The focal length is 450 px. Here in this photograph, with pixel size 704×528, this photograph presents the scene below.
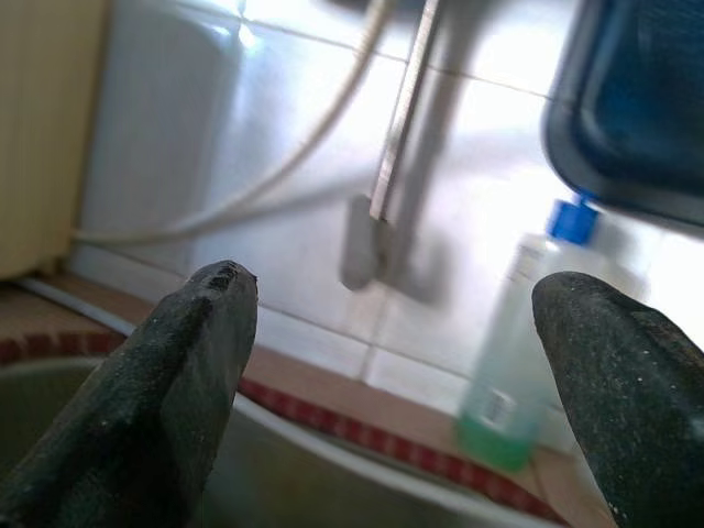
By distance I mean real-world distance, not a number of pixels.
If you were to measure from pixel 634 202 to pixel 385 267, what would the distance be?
0.197 metres

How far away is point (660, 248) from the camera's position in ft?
1.125

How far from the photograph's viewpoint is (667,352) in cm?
6.6

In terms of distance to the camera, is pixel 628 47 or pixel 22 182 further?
pixel 22 182

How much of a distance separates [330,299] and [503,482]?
198mm

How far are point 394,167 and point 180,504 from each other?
0.310m

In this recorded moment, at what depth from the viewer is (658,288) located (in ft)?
1.139

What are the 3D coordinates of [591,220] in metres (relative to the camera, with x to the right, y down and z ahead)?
(0.171, -0.025, 0.306)

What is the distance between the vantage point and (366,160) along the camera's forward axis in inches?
14.80

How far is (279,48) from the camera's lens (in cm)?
38.7

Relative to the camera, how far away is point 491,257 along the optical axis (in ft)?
1.215

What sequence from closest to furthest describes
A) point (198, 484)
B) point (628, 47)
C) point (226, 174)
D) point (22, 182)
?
point (198, 484), point (628, 47), point (22, 182), point (226, 174)

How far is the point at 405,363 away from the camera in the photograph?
1.290ft

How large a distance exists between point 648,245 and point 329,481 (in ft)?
1.004

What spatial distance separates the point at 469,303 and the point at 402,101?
6.96 inches

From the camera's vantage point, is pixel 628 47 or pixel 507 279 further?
pixel 507 279

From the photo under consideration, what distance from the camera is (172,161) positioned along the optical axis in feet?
1.349

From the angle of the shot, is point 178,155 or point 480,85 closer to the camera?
point 480,85

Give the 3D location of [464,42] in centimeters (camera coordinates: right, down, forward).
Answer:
(9.4, -17.3, 35.2)

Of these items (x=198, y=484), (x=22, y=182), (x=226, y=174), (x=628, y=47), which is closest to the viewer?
(x=198, y=484)

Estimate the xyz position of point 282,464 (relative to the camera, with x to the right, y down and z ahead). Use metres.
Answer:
(-0.048, 0.151, 0.315)

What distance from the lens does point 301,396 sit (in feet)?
1.148

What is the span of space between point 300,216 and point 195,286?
0.314 metres
